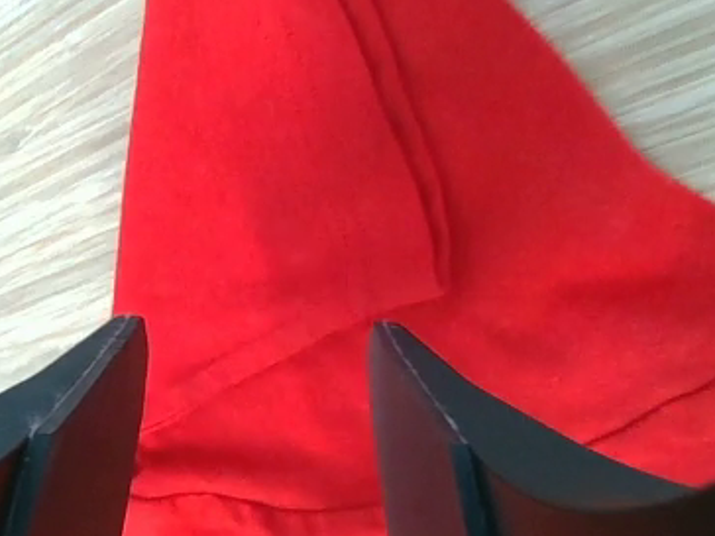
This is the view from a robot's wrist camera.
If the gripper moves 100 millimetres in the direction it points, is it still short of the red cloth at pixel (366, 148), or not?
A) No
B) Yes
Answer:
A)
